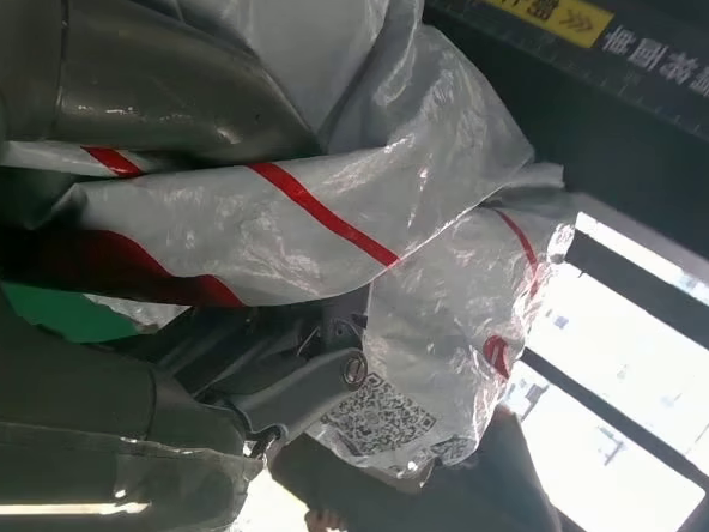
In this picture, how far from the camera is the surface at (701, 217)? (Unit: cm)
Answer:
24.4 centimetres.
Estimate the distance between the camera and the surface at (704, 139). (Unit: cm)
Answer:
24.7 centimetres.
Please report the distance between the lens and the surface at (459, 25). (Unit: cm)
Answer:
28.8 centimetres.
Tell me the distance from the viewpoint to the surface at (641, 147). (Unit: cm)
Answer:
25.4 centimetres.
